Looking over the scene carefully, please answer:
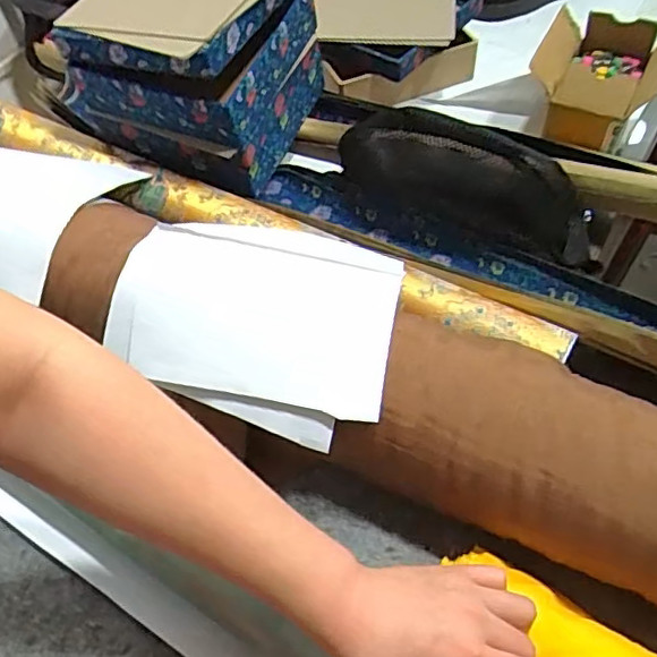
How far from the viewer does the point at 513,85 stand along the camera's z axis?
0.755 m

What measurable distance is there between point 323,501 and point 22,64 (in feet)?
4.926

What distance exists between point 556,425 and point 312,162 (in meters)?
0.464

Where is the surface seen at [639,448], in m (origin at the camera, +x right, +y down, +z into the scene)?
(0.199, 0.077, 0.415)

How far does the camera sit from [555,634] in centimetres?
41.0

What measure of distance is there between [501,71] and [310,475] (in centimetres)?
62.8

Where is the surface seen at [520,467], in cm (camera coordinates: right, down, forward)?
(12.7, 9.2, 42.8)

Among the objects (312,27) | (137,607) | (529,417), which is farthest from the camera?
(312,27)

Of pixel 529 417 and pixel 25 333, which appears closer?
pixel 25 333

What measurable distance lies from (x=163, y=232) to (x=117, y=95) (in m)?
0.208

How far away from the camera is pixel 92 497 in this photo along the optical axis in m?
0.346

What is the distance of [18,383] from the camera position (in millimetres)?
320

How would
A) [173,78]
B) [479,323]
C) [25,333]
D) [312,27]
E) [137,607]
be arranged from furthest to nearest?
[312,27], [173,78], [479,323], [137,607], [25,333]

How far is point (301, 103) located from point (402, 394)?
0.417 metres

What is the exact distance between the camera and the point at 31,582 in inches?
20.11

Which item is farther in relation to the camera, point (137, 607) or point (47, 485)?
point (137, 607)

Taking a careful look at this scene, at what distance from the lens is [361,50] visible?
774 millimetres

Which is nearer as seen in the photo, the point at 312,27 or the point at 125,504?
the point at 125,504

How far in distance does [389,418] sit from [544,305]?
0.605 feet

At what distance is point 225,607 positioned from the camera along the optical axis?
0.448 metres

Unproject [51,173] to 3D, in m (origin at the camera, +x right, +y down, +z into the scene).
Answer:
(-0.297, -0.166, 0.694)

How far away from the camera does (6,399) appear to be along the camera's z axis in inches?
12.54

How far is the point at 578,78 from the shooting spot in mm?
686
